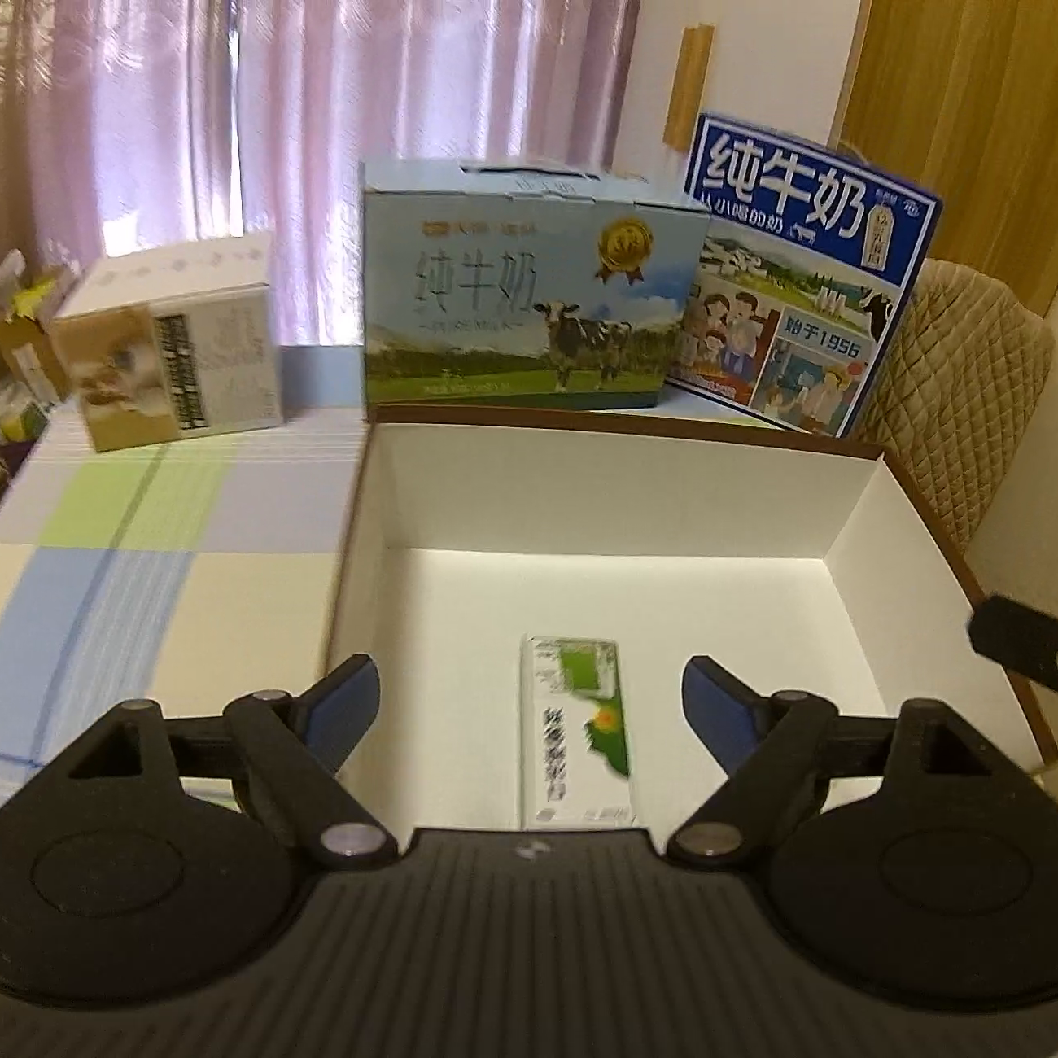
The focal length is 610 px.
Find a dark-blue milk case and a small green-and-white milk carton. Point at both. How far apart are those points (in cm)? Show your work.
Dark-blue milk case: pixel (802, 277), depth ≈ 48.2 cm
Small green-and-white milk carton: pixel (576, 729), depth ≈ 29.5 cm
Gap across the image ≈ 39.3 cm
Depth gap = 48.2 - 29.5 = 18.7 cm
Straight-line distance = √(gap across the image² + depth gap²) = √(39.3² + 18.7²) = 43.5 cm
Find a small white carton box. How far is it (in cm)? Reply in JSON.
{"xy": [176, 351], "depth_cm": 39.8}
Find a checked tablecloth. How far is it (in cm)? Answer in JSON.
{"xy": [102, 538], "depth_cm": 37.0}
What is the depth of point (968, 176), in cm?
50.3
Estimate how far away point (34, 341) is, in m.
0.69
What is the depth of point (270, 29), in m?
0.87
